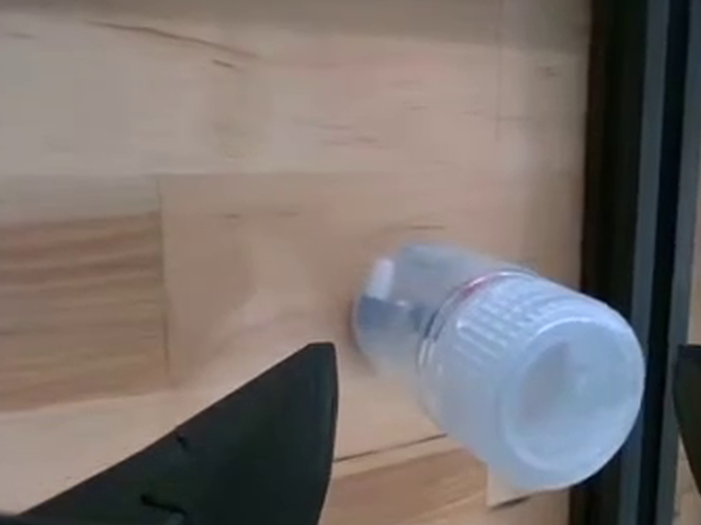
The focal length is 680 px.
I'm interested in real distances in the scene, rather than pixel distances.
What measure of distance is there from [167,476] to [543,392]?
56 millimetres

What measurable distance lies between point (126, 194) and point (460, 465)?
0.100 m

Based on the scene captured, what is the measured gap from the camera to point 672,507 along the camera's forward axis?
0.567 ft

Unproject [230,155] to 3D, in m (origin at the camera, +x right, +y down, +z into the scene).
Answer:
(-0.023, -0.021, 0.138)

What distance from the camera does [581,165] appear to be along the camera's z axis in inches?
6.42

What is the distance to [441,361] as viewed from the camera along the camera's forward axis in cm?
10.9

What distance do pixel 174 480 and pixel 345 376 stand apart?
88 millimetres

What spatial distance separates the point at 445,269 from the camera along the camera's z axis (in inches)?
5.09

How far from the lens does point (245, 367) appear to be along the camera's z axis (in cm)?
14.6

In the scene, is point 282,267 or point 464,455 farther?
point 464,455

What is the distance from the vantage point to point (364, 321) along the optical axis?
148 mm

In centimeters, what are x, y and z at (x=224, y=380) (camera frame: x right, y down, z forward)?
(-2.5, 2.4, 14.5)

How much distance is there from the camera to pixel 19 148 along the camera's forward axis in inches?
4.99

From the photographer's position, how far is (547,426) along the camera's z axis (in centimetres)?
10.1

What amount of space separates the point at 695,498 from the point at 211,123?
0.175m

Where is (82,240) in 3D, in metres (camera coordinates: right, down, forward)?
(-0.049, -0.004, 0.133)

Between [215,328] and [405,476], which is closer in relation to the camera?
[215,328]

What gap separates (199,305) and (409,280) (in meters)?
0.042

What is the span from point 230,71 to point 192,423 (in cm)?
7.8

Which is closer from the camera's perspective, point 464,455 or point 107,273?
point 107,273

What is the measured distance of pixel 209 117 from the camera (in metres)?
0.136
